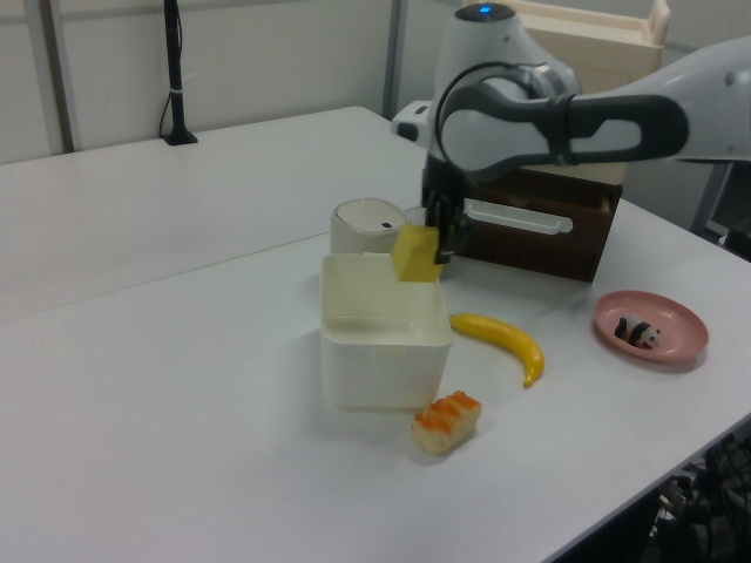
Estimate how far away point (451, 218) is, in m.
0.98
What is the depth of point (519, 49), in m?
0.79
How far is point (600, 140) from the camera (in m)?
0.67
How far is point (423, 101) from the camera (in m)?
0.94
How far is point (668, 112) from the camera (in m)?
0.62
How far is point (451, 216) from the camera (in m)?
0.96
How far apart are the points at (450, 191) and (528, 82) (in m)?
0.21
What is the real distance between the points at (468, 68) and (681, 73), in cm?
24.8
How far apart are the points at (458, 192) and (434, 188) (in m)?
0.03
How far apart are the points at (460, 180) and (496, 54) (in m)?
0.18
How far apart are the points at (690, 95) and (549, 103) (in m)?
0.13
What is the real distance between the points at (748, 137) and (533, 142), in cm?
18.8
